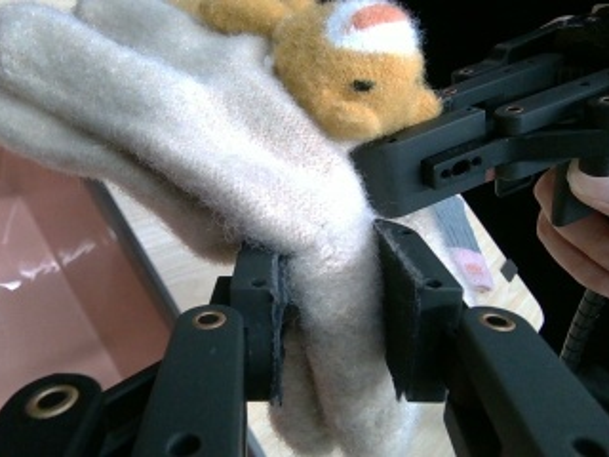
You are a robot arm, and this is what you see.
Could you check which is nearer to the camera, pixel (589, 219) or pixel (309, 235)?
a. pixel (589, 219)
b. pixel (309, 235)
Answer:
b
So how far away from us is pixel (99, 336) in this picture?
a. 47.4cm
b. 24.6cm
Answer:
b
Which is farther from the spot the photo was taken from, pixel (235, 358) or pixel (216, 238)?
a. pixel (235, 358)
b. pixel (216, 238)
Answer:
b
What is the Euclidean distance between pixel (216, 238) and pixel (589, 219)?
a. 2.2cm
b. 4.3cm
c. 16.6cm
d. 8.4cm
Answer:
c
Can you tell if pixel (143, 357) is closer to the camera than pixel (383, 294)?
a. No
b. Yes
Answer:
a
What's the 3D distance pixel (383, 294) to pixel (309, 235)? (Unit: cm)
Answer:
2.1cm.
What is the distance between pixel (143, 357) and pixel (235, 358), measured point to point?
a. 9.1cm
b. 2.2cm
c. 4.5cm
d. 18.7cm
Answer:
d
